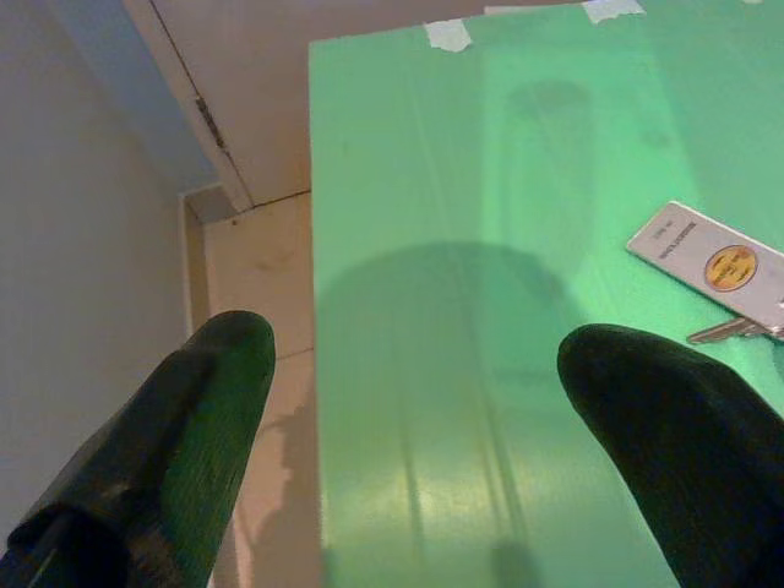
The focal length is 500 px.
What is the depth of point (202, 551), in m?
0.068
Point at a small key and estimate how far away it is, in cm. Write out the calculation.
Position in the image: (741, 327)
Endpoints: (693, 334), (758, 324)
Size in pixels = sqrt((758 - 693)**2 + (334 - 324)**2) = 66 px
True size ~ 3.1 cm
Depth = focal length * true size / size in pixels = 500 * 3.1 / 66 = 23.5 cm
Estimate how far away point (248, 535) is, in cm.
70.5
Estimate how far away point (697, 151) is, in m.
0.306
